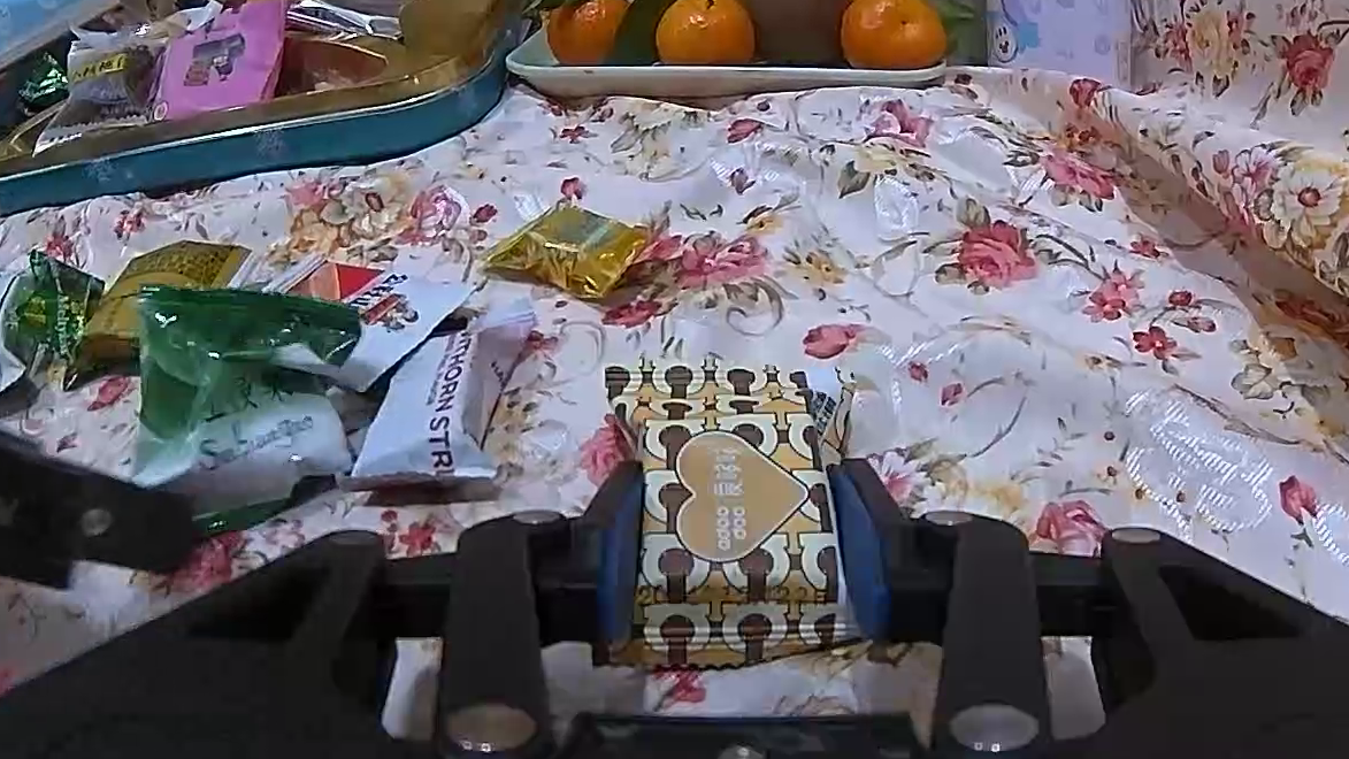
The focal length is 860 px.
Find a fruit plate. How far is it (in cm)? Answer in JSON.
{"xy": [568, 81], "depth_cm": 34.2}
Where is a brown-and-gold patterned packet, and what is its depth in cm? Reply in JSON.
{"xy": [735, 444], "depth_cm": 14.3}
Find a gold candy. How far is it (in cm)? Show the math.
Location: (568, 247)
Edge pixels: (555, 286), (579, 209)
Size in the image = √((579 − 555)² + (286 − 209)²) = 81 px
Physical size ≈ 2.4 cm
Depth = focal length × physical size / size in the image = 860 × 2.4 / 81 = 25.5 cm
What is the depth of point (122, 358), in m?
0.218
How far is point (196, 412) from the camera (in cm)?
15.8
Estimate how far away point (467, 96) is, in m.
0.329
